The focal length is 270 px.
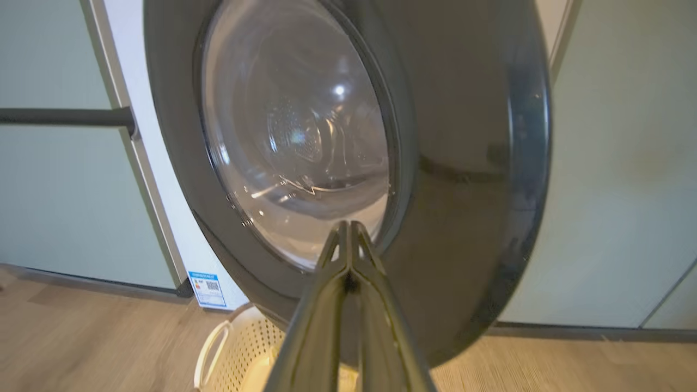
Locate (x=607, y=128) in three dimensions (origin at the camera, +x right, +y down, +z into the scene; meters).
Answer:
(0.363, -0.088, 0.356)

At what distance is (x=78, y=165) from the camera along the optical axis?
18.48 inches

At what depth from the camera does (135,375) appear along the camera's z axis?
528 millimetres

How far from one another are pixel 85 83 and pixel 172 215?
25.2cm

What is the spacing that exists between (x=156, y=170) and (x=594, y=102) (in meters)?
0.677

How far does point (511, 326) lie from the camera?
2.020ft

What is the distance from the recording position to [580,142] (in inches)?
14.54

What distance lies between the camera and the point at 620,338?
61.8 centimetres

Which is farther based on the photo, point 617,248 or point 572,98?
point 617,248

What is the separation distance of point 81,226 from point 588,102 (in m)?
0.931

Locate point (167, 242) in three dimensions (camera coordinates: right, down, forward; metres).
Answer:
(-0.373, 0.105, 0.546)

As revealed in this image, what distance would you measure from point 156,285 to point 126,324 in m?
0.140

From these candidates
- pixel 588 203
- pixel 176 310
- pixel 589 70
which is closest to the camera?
pixel 589 70

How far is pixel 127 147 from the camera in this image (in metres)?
0.444

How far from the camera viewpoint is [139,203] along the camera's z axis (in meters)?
0.498

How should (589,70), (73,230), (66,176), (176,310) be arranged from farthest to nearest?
1. (176,310)
2. (73,230)
3. (66,176)
4. (589,70)

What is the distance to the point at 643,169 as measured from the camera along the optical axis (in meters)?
0.380

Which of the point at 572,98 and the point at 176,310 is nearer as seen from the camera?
the point at 572,98

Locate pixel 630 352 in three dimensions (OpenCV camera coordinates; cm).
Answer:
(67.6, 38.4, 59.2)

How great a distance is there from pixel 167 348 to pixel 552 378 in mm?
843

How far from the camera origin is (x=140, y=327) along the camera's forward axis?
62.5cm

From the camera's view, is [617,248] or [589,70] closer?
[589,70]

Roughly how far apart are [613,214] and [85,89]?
87.4cm
